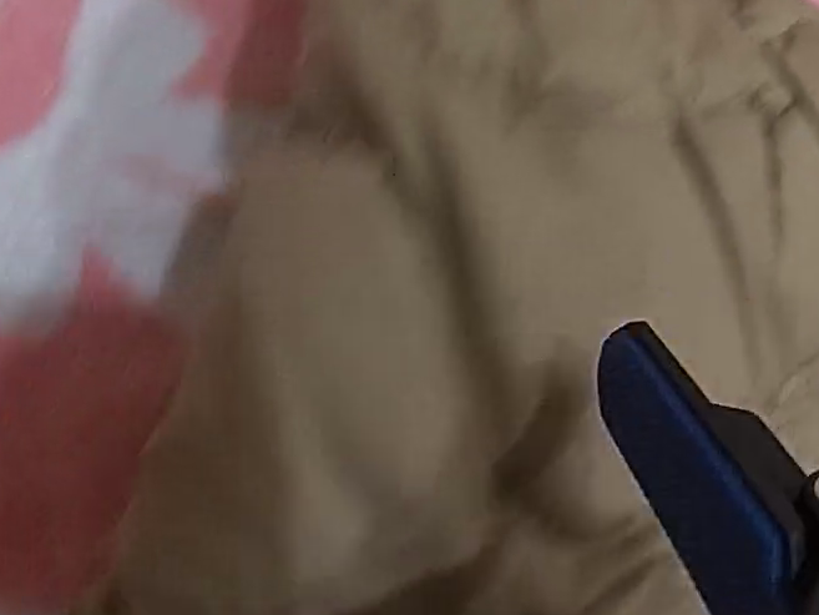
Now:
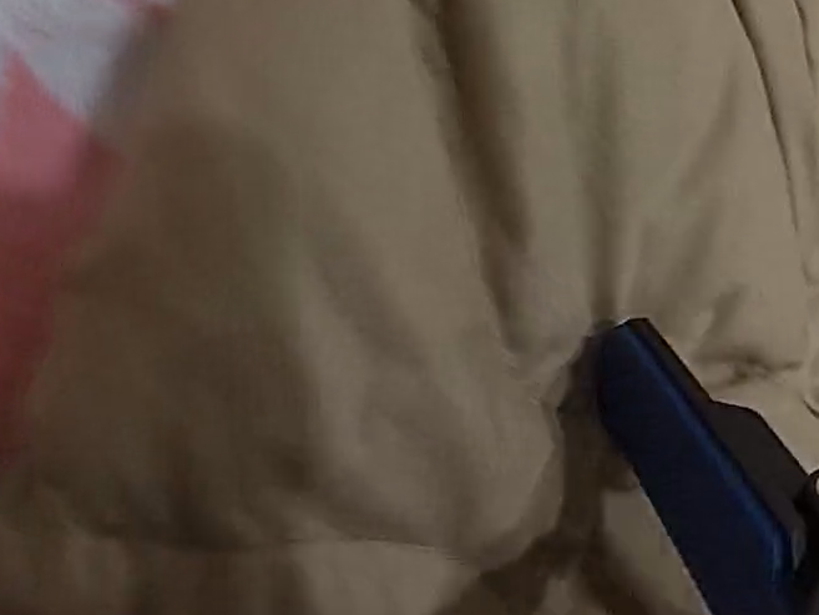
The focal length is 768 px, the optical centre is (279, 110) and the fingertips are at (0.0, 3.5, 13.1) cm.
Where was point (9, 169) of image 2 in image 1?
[90, 341]
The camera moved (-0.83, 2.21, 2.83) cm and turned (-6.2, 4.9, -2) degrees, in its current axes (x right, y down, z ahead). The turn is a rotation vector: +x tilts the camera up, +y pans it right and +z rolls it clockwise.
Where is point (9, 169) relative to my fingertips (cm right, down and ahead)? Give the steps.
Same point in image 1: (90, 341)
Lens distortion: too large to triangulate
Estimated depth ≈ 13.8 cm
Right of the camera ≈ -5.1 cm
Down from the camera ≈ 1.1 cm
Offset = (right, down, depth) - fingertips = (-5.1, 1.1, 13.8) - (0.0, 3.5, 13.1) = (-5.1, -2.4, 0.7) cm
Would the fingertips close on that exact spot? no
